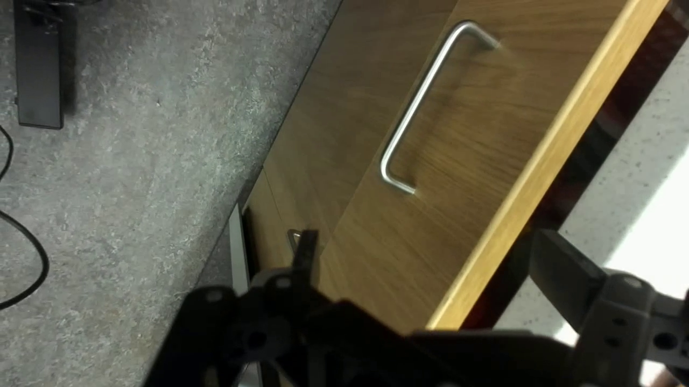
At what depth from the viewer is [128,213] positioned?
37.26 inches

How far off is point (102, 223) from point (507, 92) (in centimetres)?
98.8

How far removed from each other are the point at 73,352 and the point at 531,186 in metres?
1.219

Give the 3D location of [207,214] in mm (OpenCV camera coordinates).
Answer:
(-351, 52, 1002)

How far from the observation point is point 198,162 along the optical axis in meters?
0.955

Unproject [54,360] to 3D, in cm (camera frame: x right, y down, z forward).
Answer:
(-74.6, 42.8, 101.3)

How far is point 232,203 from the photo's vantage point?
3.321 ft

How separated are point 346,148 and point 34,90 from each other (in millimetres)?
662

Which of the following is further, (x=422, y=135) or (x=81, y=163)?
(x=81, y=163)

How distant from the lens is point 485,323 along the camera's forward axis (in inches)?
8.08

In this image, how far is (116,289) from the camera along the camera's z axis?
0.997 m

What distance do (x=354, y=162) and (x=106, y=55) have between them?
0.680 metres

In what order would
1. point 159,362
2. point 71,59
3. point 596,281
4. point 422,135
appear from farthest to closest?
point 71,59, point 422,135, point 596,281, point 159,362

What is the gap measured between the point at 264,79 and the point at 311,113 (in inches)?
11.73

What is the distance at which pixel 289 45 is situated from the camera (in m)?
0.930

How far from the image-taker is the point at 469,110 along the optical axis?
0.238 m

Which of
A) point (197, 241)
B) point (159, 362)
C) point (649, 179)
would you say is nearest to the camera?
point (159, 362)

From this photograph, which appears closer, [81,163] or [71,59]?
[71,59]

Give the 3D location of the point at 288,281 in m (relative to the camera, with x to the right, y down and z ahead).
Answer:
(-0.017, 0.026, 0.116)

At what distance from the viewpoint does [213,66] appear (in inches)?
35.28

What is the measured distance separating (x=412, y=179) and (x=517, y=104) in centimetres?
8.1

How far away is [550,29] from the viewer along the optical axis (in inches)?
8.14

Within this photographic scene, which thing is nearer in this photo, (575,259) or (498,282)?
(575,259)
